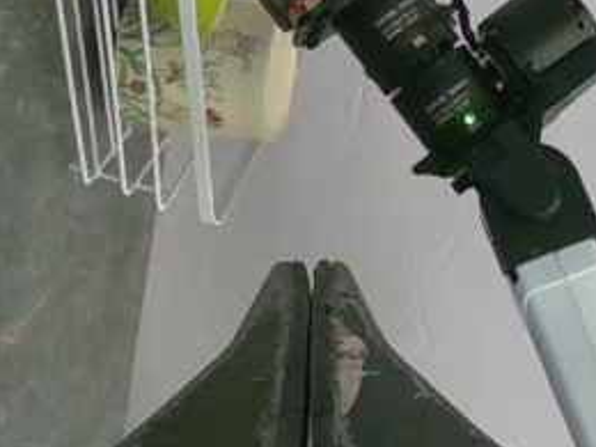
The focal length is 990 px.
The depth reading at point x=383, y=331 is 89 cm.
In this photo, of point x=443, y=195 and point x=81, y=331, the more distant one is point x=443, y=195.
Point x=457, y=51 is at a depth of 57 cm.
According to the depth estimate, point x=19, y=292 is 65 cm from the camera.
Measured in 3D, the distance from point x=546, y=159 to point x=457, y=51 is 8 cm.
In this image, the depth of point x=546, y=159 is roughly 55 cm.
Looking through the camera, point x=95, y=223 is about 76 cm away.
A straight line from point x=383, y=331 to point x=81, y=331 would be 27 cm long.
